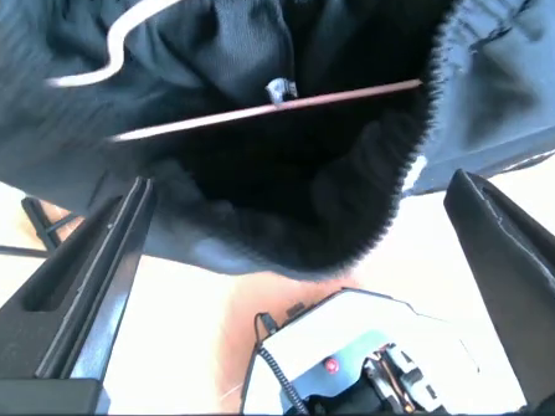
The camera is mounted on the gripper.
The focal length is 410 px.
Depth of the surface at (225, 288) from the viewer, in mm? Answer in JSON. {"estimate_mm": 1200}
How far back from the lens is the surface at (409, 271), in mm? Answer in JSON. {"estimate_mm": 1252}
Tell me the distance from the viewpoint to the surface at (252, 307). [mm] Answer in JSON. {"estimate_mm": 1191}
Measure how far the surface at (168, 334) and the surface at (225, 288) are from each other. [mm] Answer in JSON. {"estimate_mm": 210}
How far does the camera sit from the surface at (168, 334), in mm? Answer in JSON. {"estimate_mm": 1169}
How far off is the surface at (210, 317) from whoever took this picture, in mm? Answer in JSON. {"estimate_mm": 1183}
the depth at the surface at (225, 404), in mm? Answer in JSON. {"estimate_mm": 1129}
